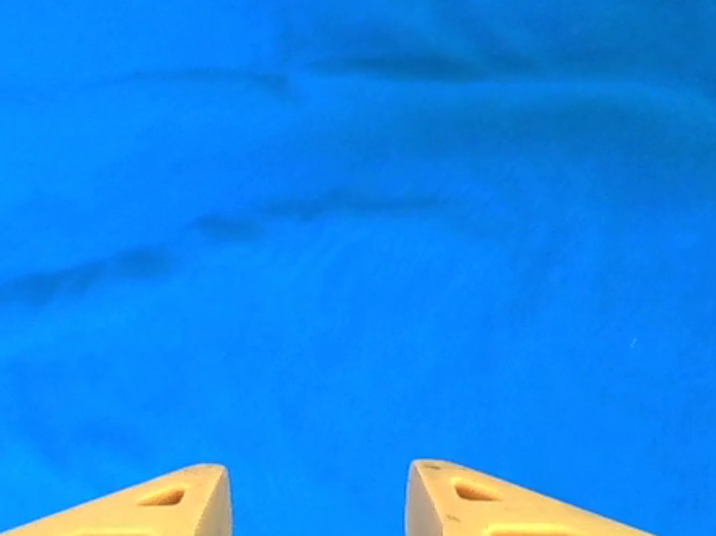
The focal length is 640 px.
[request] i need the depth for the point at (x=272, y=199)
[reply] Depth: 7.4 inches.
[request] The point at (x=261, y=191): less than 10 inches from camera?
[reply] Yes.
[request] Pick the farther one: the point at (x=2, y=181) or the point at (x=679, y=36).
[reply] The point at (x=2, y=181) is the more distant one.
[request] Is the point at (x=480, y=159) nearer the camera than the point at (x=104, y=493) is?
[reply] Yes.
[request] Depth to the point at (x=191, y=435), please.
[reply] Close to 8.3 inches.
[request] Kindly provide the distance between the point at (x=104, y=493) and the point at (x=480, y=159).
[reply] approx 6.8 inches
